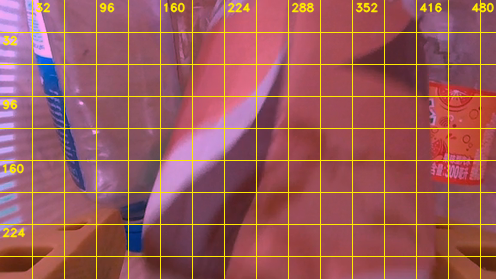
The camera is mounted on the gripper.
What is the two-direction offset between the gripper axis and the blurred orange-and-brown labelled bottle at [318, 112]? Right by 0.4 in and up by 1.8 in
